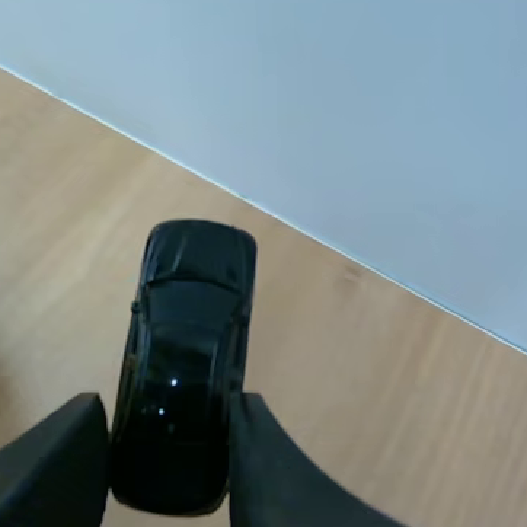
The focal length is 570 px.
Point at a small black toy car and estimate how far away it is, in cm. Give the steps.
Position in the image: (184, 360)
Edge pixels: (161, 514), (203, 220)
Span in pixels = √((203 - 161)² + (514 - 220)²) = 297 px
Real span ≈ 6.6 cm
Depth = focal length · real span / span in pixels = 570 · 6.6 / 297 = 12.7 cm
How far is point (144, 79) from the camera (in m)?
0.278
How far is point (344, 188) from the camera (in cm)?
25.1
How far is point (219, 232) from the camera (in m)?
0.136
